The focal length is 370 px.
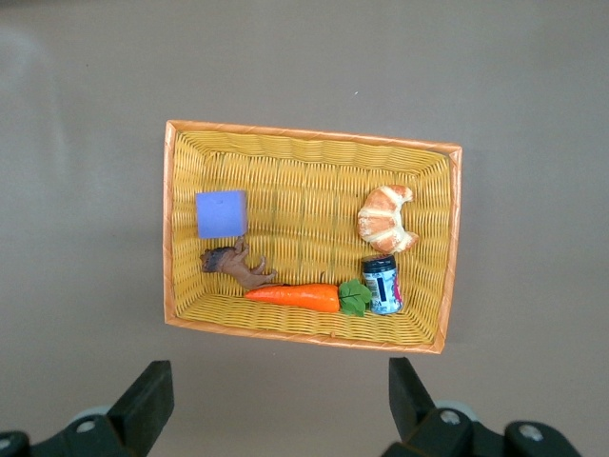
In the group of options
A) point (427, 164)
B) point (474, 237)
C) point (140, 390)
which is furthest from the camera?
point (474, 237)

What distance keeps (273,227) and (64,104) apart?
0.371 metres

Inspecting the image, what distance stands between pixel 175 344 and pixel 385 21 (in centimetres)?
58.1

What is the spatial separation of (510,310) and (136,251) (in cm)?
58.2

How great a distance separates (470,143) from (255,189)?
322 millimetres

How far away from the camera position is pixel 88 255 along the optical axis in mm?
577

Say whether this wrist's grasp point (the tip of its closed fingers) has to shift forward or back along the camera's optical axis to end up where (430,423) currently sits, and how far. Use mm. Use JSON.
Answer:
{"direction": "back", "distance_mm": 61}

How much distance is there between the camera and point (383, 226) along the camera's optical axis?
1.670ft

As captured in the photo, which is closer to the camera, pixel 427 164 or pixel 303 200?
pixel 427 164

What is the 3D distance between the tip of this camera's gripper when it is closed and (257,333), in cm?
36.2

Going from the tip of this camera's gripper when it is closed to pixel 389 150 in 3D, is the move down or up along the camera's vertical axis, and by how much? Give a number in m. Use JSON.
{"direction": "up", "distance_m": 0.166}

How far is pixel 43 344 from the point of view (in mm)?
594

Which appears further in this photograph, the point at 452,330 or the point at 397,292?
the point at 452,330

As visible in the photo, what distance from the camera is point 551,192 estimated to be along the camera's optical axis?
1.754 ft

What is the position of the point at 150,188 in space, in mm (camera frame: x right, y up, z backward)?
(-239, 63, -562)

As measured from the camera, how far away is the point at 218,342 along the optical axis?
0.581 meters

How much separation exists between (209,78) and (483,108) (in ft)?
1.318

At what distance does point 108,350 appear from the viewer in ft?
1.936

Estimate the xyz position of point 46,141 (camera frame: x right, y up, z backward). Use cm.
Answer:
(-40.3, 13.7, -56.3)

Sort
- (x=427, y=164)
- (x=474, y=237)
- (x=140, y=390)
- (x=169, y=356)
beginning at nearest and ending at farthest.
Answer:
(x=140, y=390)
(x=427, y=164)
(x=474, y=237)
(x=169, y=356)

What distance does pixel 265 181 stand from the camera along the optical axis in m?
0.550

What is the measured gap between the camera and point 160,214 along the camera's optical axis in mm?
565

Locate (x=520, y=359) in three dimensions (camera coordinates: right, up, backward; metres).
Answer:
(0.328, -0.199, -0.561)

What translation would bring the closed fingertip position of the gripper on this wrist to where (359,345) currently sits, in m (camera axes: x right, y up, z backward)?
(0.084, -0.100, -0.348)

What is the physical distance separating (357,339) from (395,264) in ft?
0.393

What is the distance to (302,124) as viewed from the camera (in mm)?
541
